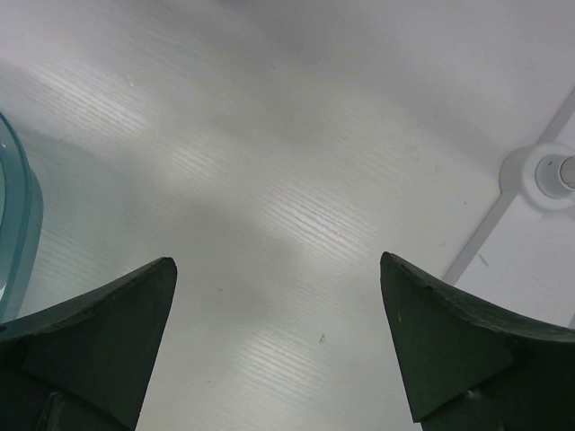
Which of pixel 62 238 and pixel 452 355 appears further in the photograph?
pixel 62 238

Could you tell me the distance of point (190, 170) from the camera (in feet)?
0.913

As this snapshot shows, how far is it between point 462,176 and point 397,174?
0.058 metres

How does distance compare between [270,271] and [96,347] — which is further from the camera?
[270,271]

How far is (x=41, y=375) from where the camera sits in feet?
0.225

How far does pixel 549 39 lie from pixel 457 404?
362 mm

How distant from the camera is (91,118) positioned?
271mm

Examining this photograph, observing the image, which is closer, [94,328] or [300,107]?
[94,328]

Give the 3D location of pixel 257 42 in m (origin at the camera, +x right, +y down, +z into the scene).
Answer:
(-0.026, -0.142, 0.285)

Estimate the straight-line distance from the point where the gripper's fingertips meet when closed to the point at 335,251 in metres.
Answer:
0.148

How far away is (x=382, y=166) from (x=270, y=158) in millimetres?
93

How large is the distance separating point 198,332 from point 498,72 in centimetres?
33.6

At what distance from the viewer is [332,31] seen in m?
0.292

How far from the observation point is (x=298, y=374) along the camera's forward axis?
0.286 metres

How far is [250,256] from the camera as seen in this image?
0.928 ft

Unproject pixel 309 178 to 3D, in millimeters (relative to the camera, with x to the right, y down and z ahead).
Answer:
(16, -32, 288)

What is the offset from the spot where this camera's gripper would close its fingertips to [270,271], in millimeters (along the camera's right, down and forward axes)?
(-10, 24, 135)

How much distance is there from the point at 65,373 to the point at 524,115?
36.7 cm

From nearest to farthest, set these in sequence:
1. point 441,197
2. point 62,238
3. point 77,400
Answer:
point 77,400 → point 62,238 → point 441,197

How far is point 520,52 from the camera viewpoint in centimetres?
30.9

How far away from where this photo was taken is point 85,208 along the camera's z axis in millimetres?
270

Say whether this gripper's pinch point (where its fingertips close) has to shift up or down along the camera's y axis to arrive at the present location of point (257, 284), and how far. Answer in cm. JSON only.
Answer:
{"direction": "down", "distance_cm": 3.4}

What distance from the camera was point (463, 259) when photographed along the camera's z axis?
0.966 ft

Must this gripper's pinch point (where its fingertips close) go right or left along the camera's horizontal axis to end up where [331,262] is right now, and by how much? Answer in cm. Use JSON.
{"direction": "right", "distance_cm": 4.0}

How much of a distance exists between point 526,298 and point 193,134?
315 millimetres

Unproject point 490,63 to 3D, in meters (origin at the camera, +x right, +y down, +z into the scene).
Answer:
(0.176, -0.135, 0.306)

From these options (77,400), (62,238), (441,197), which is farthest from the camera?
(441,197)
